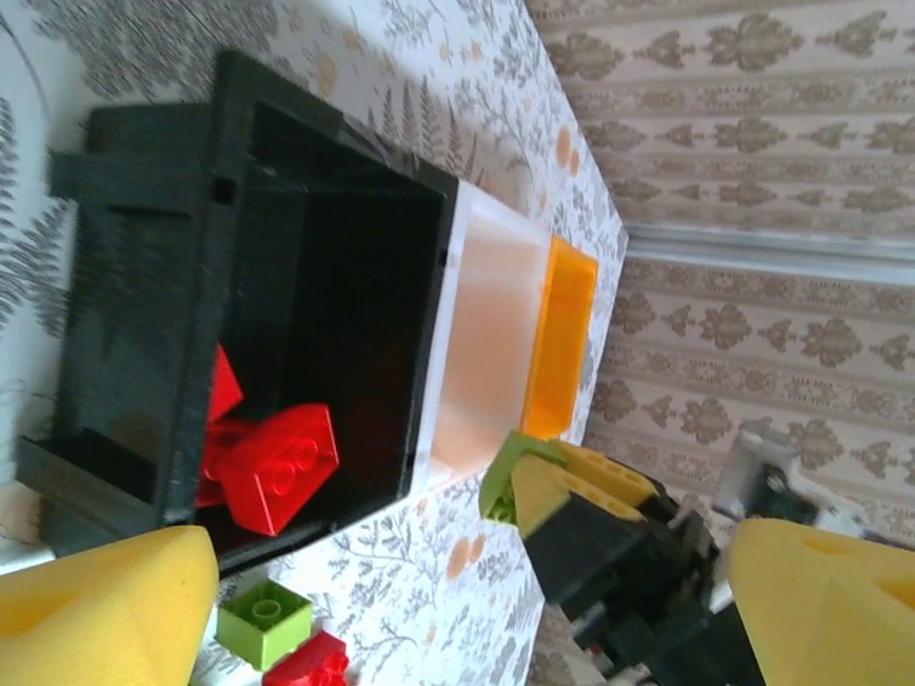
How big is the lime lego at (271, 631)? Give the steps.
Actual size ≈ 3.8 cm
Edges: (241, 593), (288, 653)
Size in the image = √((288 - 241)² + (653 - 593)²) = 76 px
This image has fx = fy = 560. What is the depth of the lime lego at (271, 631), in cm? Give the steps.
Distance = focal length · actual size / size in the image = 560 · 3.8 / 76 = 28.0 cm
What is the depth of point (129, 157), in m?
0.150
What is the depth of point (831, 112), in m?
0.491
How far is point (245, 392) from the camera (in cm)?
25.3
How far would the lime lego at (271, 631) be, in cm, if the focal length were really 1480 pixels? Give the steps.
Distance = focal length · actual size / size in the image = 1480 · 3.8 / 76 = 74.0 cm
